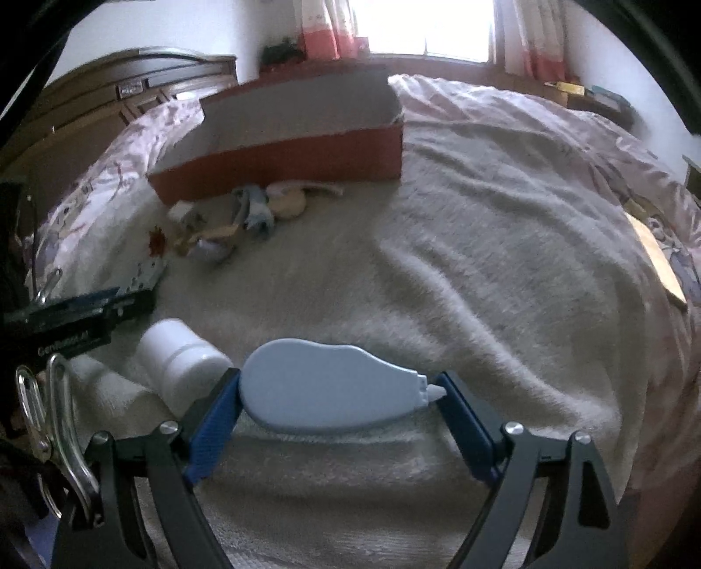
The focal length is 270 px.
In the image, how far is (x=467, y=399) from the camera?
8.5cm

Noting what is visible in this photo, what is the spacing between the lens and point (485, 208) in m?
0.19

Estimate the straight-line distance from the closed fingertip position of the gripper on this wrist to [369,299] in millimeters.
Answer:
47

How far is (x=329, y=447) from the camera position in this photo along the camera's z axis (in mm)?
109

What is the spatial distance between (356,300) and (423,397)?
0.07m

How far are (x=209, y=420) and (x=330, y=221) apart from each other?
16.0 centimetres

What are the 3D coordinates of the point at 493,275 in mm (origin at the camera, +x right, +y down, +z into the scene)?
(98, -15, 151)

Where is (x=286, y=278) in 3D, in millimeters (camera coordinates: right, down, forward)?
(-34, -14, 170)

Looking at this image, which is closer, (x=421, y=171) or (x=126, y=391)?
(x=126, y=391)

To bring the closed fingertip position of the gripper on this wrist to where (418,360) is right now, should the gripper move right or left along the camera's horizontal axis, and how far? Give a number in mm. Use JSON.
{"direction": "right", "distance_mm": 39}

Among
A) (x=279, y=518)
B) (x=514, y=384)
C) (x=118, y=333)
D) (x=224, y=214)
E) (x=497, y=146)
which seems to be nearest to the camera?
(x=279, y=518)

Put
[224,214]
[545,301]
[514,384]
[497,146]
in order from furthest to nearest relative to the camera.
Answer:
[497,146] > [224,214] > [545,301] > [514,384]

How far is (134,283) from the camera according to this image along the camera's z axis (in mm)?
175

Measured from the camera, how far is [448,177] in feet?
0.71

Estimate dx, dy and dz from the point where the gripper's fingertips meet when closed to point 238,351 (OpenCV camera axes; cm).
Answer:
(-5.9, -0.7, 1.6)

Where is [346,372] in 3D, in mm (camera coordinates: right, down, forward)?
(3, 29, 103)

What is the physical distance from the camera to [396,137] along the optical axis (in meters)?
0.19

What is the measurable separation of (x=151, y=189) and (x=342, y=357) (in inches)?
15.44

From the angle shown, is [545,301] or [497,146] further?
[497,146]

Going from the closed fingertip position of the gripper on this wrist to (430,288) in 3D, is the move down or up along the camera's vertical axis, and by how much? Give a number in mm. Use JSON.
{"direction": "up", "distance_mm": 43}

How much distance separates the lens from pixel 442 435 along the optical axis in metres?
0.10

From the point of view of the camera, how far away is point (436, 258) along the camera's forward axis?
0.535 ft

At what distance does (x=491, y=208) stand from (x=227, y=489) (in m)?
0.26

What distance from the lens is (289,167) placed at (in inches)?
8.62

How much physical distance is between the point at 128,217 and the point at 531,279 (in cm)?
44.1

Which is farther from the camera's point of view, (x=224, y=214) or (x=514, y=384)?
(x=224, y=214)

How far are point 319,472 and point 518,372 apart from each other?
109 mm
